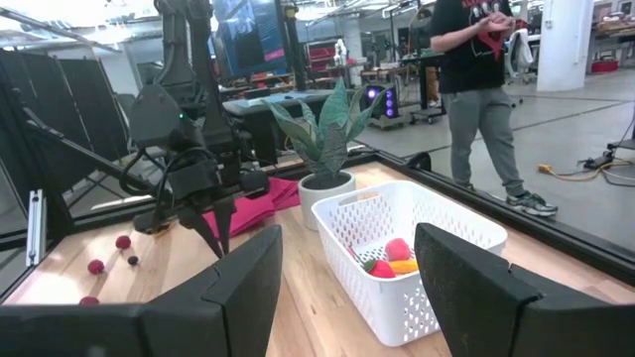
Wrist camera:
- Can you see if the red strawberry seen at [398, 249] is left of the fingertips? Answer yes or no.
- No.
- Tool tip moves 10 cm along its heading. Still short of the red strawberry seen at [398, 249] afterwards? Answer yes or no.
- Yes.
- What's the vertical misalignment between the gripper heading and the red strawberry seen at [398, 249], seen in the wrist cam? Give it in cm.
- Seen from the wrist camera, the red strawberry seen at [398, 249] sits off the gripper axis vertically, at 17.3 cm down.
